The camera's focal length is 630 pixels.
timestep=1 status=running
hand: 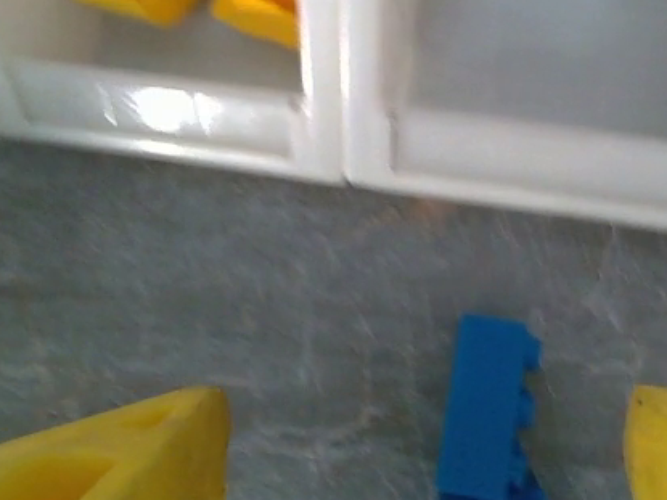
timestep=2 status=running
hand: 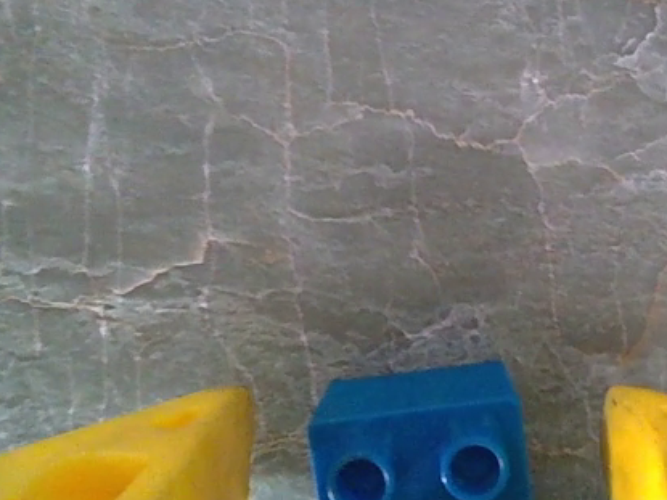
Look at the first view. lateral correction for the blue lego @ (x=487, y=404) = right
